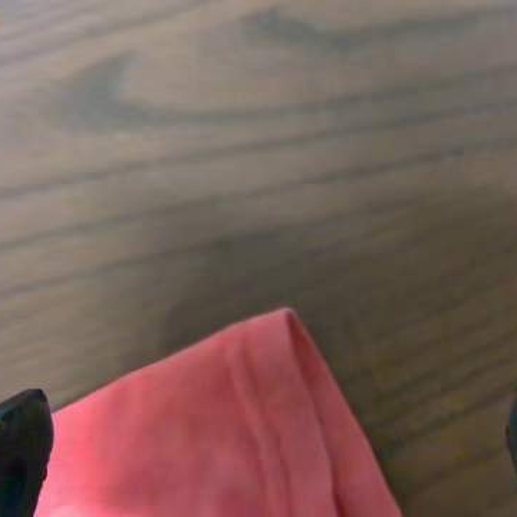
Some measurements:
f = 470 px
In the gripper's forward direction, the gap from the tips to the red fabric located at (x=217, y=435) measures 2.6 cm.
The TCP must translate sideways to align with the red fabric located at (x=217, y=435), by 1.6 cm to the left.
